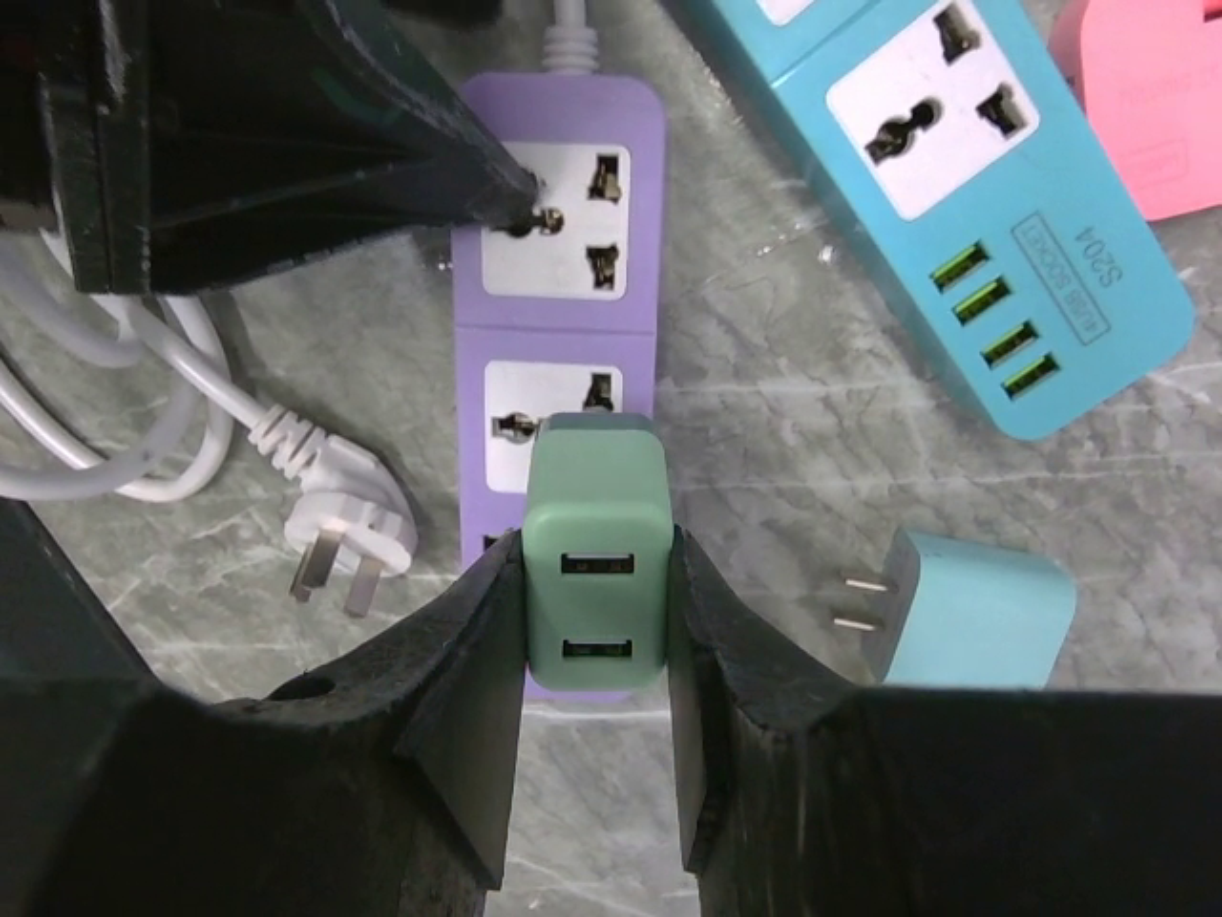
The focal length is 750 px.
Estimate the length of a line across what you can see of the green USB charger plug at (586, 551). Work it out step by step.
Actual size: about 2.5 cm
Endpoints: (524, 551), (671, 551)
Size in the image = 671 - 524 = 147 px
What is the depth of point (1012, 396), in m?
0.18
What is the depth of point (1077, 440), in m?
0.21
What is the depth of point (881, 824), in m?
0.03
